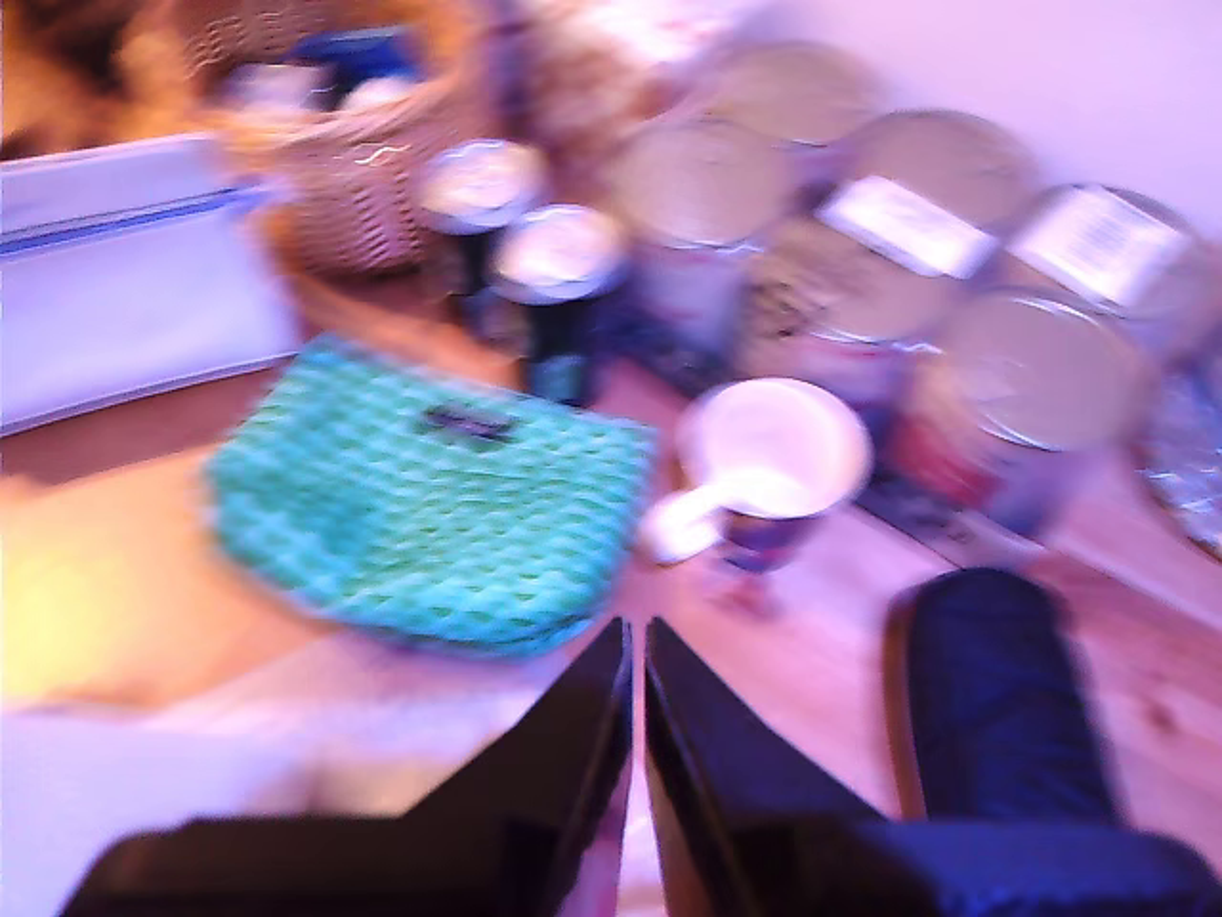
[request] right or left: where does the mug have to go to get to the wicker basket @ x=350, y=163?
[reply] left
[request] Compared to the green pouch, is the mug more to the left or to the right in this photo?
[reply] right
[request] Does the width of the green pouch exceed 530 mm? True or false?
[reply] false
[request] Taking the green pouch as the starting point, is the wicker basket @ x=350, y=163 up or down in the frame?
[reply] up
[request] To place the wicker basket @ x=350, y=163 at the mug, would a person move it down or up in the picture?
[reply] down
